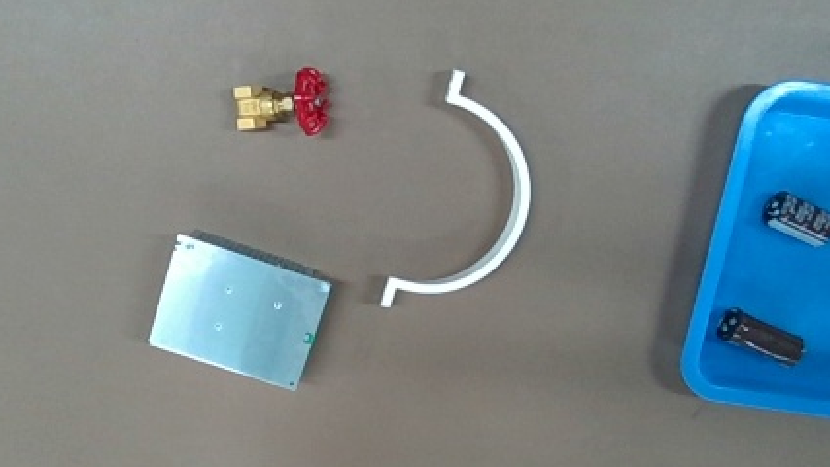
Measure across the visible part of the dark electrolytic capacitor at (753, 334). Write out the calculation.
True size ≈ 7.1 cm
Opposite edges: (722, 321), (802, 356)
Size in the image = √((802 − 722)² + (356 − 321)²) = 87 px
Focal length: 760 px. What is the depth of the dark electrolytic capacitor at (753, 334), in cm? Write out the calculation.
Distance from the camera = focal length × true size ÷ size in the image = 760 × 7.1 ÷ 87 = 62.0 cm
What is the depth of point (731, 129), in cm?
60.6
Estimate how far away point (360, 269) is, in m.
0.65
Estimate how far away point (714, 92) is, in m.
0.60
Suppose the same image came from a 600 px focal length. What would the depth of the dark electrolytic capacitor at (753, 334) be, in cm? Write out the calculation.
Distance from the camera = focal length × true size ÷ size in the image = 600 × 7.1 ÷ 87 = 49.0 cm
